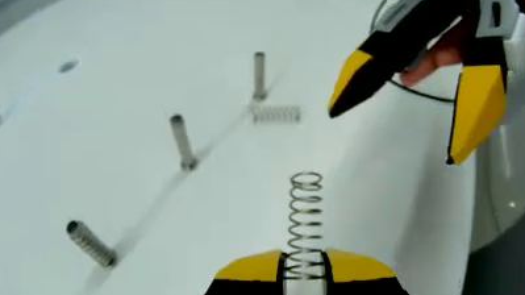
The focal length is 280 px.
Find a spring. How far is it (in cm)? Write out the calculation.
Position in the image: (261, 113)
Opposite edges: (251, 114), (300, 114)
Span in pixels = 300 − 251 = 49 px
True span ≈ 5.3 cm
Depth = focal length × true span ÷ span in pixels = 280 × 5.3 ÷ 49 = 30.3 cm
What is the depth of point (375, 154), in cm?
27.9
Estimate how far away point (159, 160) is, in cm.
24.6
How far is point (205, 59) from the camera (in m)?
0.38
